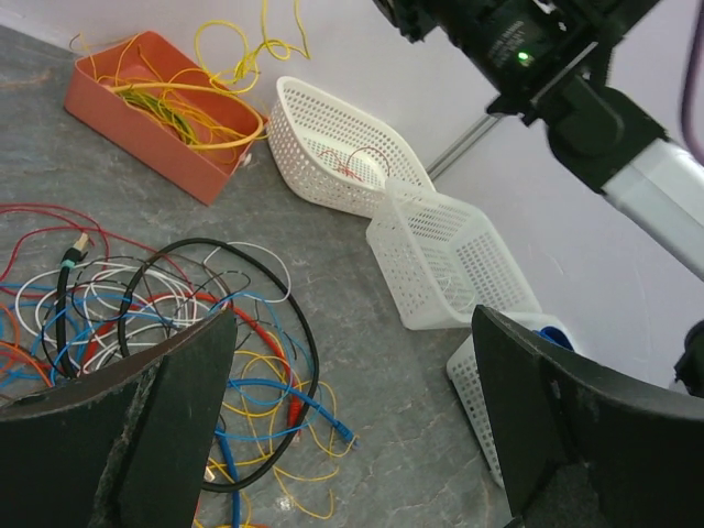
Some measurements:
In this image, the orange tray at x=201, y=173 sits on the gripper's left.
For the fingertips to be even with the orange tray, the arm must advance thirty-three centimetres.
